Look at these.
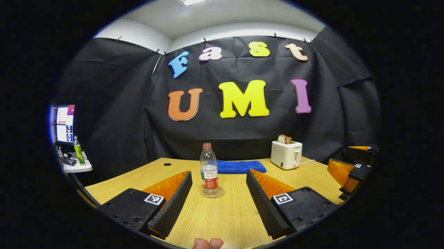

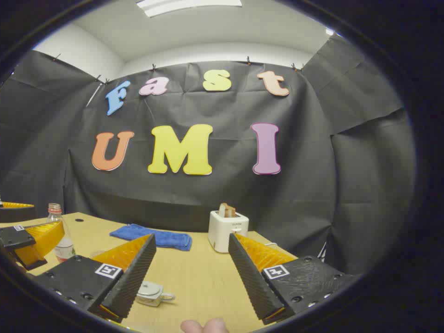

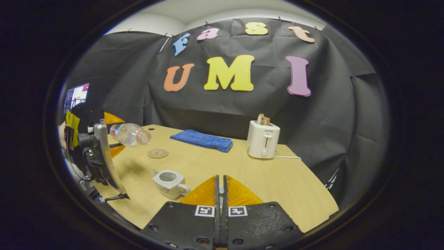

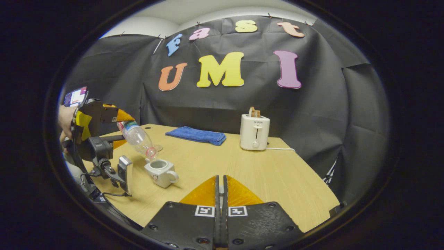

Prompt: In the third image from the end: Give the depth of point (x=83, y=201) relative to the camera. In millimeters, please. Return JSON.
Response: {"answer_mm": 637}

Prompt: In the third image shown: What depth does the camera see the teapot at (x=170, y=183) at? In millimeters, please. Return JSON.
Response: {"answer_mm": 185}

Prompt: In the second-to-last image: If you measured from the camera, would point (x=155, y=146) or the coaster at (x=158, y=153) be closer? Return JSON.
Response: {"answer": "coaster at (x=158, y=153)"}

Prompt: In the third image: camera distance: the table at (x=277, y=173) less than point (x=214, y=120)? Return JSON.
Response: {"answer": true}

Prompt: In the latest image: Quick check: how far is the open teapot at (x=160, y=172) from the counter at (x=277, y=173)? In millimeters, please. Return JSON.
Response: {"answer_mm": 327}

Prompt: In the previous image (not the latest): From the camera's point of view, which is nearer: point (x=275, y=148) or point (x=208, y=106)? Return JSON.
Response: {"answer": "point (x=275, y=148)"}

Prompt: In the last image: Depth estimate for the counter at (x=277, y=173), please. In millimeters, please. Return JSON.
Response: {"answer_mm": 291}

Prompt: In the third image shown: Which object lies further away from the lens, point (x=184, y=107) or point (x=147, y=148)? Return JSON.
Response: {"answer": "point (x=184, y=107)"}

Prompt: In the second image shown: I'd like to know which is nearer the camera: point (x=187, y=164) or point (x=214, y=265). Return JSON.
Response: {"answer": "point (x=214, y=265)"}

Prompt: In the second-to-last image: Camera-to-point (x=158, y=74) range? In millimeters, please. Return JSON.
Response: {"answer_mm": 865}

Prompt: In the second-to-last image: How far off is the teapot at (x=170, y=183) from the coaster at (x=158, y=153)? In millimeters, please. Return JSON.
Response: {"answer_mm": 283}

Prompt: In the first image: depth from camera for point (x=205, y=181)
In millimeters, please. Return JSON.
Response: {"answer_mm": 322}

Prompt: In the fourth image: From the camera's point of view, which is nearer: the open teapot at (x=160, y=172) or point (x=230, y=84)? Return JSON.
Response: {"answer": "open teapot at (x=160, y=172)"}

